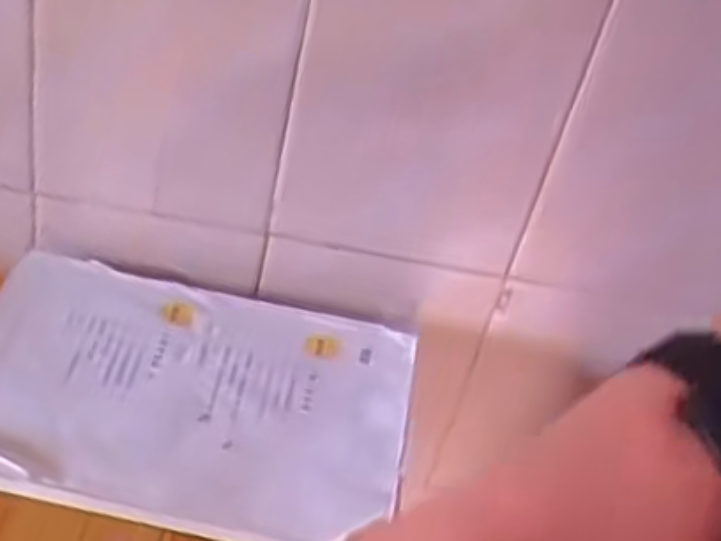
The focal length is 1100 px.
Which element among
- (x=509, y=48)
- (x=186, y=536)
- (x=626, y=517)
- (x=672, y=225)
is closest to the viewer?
(x=626, y=517)

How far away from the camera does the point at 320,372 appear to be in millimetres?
663

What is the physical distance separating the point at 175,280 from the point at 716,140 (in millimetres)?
321

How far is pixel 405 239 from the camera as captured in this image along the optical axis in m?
0.703

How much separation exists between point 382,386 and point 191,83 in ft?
0.684

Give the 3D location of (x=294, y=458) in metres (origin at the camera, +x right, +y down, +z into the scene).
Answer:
(-0.036, 0.104, 0.606)

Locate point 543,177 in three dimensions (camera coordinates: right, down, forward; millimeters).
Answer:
(103, -52, 680)

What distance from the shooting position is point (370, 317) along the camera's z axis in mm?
709

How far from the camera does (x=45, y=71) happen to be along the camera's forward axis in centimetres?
66.0

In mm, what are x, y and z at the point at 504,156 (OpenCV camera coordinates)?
(81, -64, 677)

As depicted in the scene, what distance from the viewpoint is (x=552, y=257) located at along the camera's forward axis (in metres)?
0.703

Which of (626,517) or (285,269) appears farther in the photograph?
(285,269)

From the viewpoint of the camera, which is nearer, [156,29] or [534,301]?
[156,29]

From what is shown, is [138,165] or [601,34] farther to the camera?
[138,165]

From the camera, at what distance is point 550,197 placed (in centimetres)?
68.1

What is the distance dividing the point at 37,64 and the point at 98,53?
0.040m

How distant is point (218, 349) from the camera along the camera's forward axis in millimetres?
661

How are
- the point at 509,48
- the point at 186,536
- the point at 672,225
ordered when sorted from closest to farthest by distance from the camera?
1. the point at 186,536
2. the point at 509,48
3. the point at 672,225

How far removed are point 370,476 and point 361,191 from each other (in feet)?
0.601

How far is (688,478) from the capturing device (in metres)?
0.319

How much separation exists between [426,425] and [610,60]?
282 mm

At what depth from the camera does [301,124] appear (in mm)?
676

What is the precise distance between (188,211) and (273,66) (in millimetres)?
106
